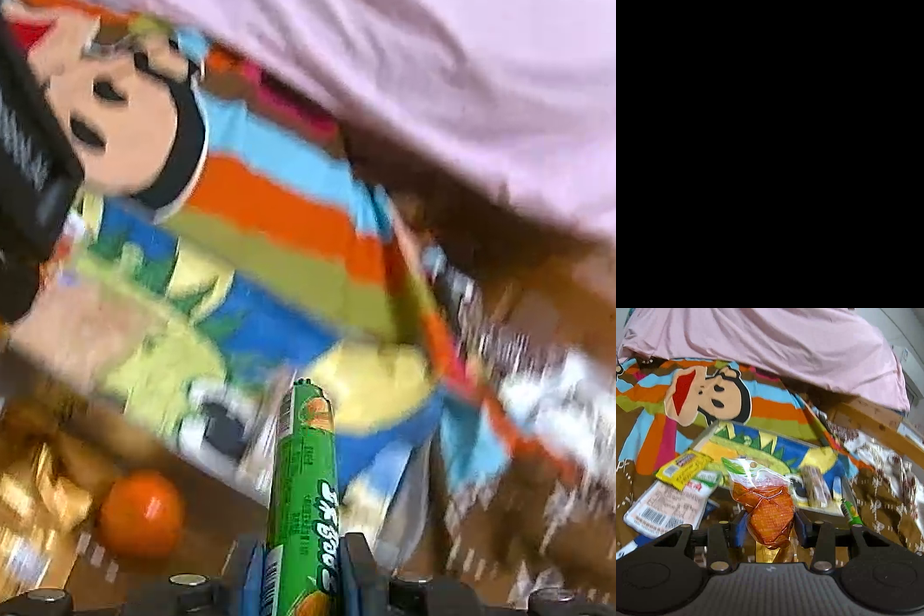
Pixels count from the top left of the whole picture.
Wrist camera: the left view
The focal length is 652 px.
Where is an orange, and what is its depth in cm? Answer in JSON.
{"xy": [143, 515], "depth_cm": 24.6}
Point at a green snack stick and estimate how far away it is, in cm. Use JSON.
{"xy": [300, 536], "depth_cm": 13.2}
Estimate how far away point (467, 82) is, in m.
0.74
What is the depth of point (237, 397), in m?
0.41
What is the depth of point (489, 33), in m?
0.72
